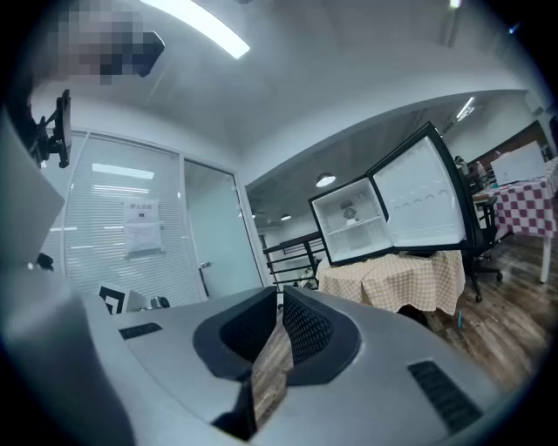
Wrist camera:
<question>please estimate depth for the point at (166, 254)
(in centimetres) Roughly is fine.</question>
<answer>About 95cm</answer>
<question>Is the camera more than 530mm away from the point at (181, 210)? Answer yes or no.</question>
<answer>Yes</answer>
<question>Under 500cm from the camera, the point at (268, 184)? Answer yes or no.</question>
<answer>Yes</answer>
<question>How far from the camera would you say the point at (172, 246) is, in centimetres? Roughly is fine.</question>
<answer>About 102cm</answer>
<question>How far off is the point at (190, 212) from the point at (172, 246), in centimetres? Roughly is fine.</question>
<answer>About 49cm</answer>
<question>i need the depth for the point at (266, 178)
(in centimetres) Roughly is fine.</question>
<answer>About 216cm</answer>
